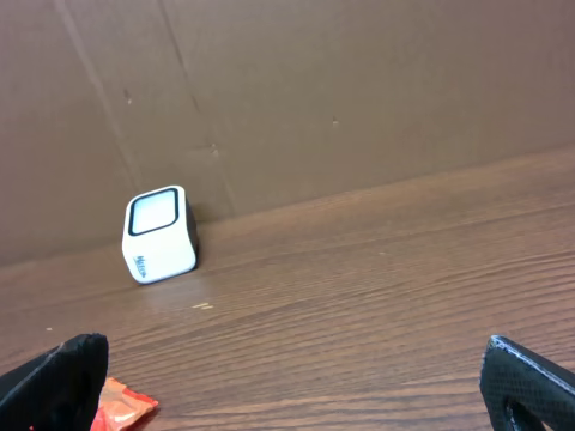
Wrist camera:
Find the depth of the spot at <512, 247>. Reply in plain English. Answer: The camera is separated from the spot at <512, 247> by 40.2 cm.
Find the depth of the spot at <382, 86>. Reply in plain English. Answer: The camera is separated from the spot at <382, 86> by 56.3 cm.
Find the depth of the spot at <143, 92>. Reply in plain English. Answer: The camera is separated from the spot at <143, 92> by 58.8 cm.
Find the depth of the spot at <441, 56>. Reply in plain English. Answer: The camera is separated from the spot at <441, 56> by 54.0 cm.
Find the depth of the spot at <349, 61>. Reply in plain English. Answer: The camera is separated from the spot at <349, 61> by 55.1 cm.
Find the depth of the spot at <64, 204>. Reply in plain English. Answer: The camera is separated from the spot at <64, 204> by 67.9 cm.
